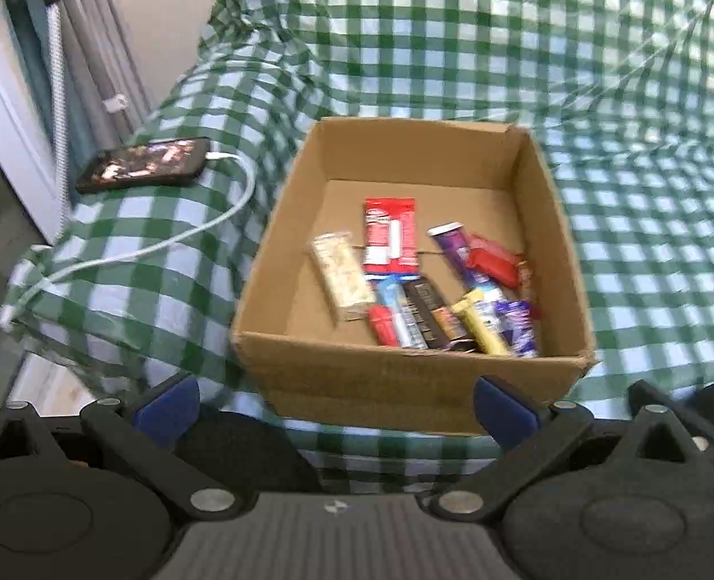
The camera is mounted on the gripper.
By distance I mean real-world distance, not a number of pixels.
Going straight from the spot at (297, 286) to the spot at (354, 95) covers 44.5 cm.
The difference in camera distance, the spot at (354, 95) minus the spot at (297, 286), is 26.3 cm.
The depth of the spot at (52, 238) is 93.9 cm.
